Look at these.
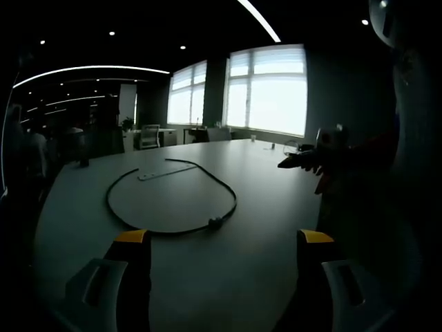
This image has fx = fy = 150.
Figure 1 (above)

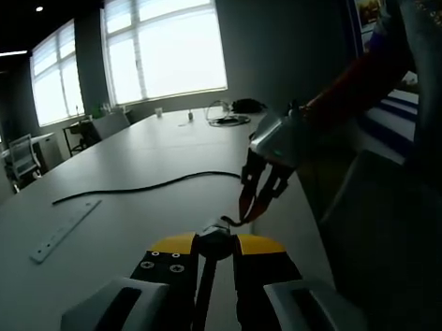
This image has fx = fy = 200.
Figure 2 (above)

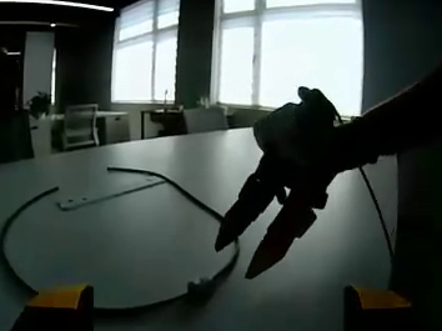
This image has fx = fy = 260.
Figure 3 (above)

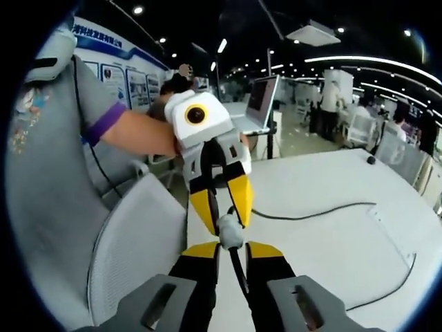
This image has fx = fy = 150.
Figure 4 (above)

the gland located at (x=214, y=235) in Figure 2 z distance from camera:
12 centimeters
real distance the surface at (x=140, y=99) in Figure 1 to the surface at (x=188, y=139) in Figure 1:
431 centimeters
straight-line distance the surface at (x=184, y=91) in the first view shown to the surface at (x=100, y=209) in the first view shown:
488 centimeters
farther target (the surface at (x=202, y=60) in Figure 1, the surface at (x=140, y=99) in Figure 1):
The surface at (x=140, y=99) in Figure 1
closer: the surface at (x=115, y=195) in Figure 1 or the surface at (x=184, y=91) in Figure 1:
The surface at (x=115, y=195) in Figure 1
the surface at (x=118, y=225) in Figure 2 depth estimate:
41 centimeters
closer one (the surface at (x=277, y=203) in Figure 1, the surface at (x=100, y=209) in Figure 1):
The surface at (x=100, y=209) in Figure 1
